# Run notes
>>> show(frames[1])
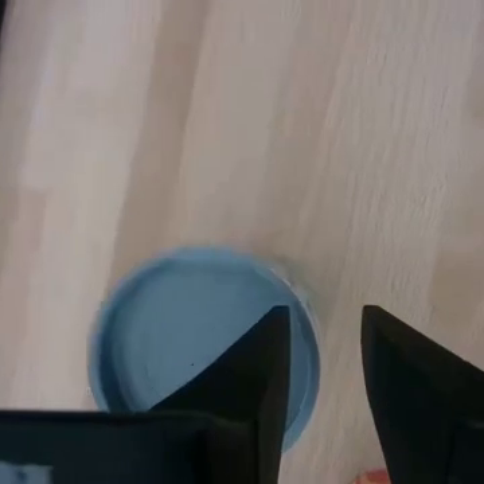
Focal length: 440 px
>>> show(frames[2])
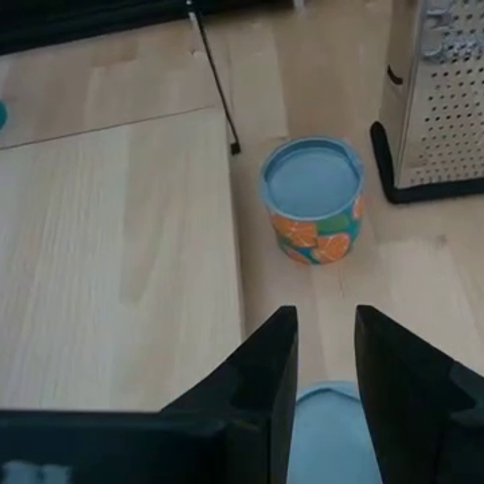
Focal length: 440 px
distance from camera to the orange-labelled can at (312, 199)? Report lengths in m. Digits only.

0.264

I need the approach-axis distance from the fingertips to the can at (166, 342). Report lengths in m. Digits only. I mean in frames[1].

0.024

